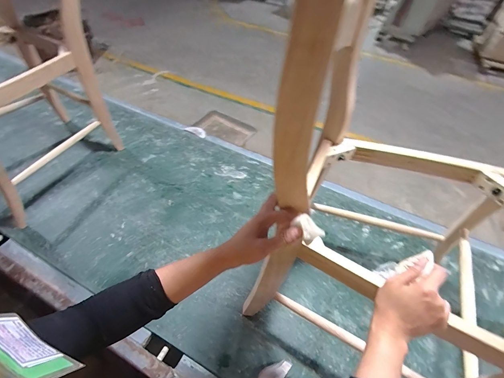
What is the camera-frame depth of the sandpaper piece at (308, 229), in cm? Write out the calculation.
Opposite edges: (298, 215), (315, 238)
Real size across the line of sight ≈ 3.9 cm
Size in pixels = √((315 − 298)² + (238 − 215)²) = 29 px
Focal length ≈ 270 px
Depth = focal length × real size ÷ size in pixels = 270 × 3.9 ÷ 29 = 36.3 cm
